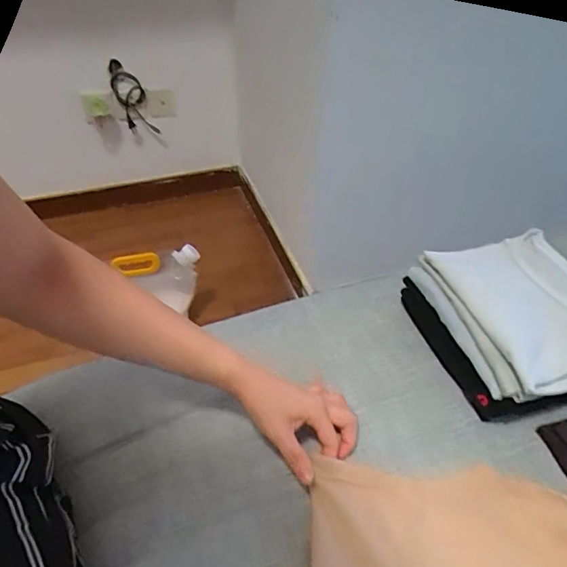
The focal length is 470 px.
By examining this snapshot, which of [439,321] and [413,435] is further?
[439,321]

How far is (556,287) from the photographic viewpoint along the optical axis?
53.4 centimetres

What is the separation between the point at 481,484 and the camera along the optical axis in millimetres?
456

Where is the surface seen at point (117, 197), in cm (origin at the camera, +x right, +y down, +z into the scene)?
(-56.5, -29.5, 158.6)

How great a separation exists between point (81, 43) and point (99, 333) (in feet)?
4.05

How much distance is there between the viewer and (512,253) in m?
0.58

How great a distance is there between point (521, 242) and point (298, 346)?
325mm

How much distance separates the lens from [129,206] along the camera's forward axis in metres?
1.62

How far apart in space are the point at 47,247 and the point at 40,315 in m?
0.06

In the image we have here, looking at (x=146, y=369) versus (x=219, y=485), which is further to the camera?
(x=146, y=369)

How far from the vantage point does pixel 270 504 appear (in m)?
0.47

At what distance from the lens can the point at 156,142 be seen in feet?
5.11

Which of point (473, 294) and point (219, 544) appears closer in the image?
point (219, 544)

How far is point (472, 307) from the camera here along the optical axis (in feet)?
1.81

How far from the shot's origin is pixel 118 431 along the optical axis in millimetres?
542

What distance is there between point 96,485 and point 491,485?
40.4 centimetres

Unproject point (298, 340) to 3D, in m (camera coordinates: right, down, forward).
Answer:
(0.019, 0.076, 0.615)

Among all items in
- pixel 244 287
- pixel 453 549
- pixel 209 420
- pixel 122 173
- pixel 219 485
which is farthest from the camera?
pixel 122 173

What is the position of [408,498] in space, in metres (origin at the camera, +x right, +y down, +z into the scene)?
(0.122, 0.209, 0.453)

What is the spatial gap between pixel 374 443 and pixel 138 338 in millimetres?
280

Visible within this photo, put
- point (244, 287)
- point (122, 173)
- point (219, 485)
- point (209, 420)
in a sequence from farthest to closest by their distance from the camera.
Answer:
point (122, 173) > point (244, 287) > point (209, 420) > point (219, 485)

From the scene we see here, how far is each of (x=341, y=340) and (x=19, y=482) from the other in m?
0.38

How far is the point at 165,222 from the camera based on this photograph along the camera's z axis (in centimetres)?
161.2
